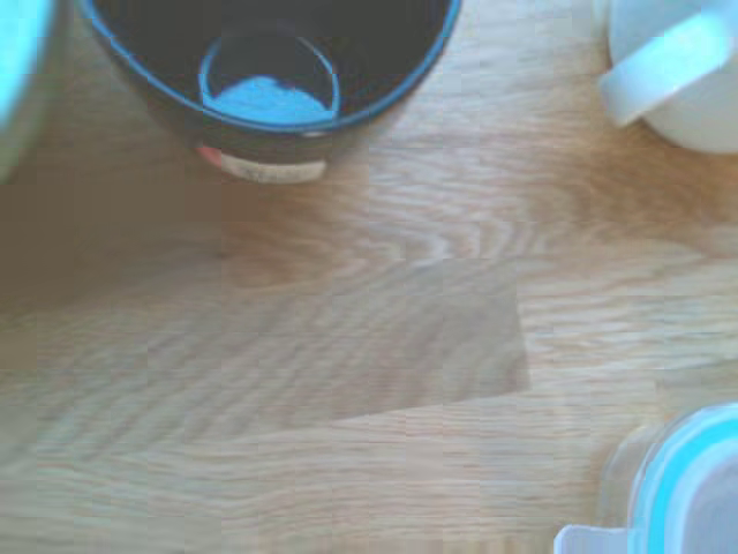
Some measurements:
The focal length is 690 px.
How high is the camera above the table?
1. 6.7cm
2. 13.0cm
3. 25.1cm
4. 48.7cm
3. 25.1cm
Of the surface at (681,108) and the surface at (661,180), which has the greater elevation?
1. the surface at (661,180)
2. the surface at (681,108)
2. the surface at (681,108)
